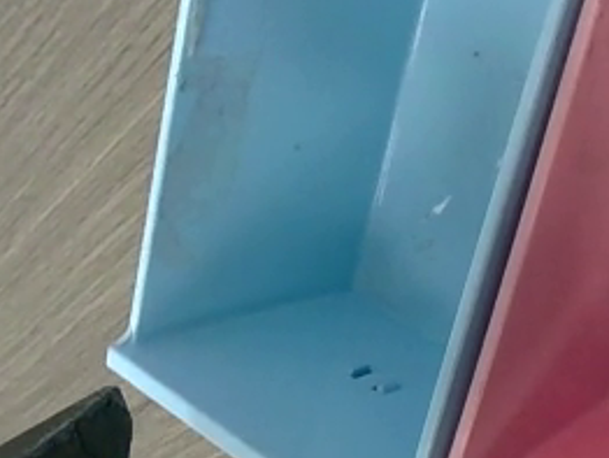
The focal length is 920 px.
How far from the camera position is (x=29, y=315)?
336 millimetres

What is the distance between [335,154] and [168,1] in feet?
0.32

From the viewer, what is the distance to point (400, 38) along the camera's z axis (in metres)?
0.20

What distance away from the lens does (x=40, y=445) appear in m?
0.12

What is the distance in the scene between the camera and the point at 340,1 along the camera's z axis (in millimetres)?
186

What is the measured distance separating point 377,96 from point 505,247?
0.277 feet

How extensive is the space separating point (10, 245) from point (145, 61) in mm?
96

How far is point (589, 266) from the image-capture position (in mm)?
151

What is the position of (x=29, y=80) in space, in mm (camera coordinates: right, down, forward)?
(-89, -48, 316)

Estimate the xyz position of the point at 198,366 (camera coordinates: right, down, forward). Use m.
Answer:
(-0.019, 0.026, 0.174)

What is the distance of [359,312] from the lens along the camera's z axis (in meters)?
0.21

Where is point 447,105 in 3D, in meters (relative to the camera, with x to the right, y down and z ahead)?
(0.033, -0.028, 0.207)

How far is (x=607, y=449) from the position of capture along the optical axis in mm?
168

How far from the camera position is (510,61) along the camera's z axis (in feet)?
0.65

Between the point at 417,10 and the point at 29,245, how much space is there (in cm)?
18.0

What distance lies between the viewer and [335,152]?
0.662 ft
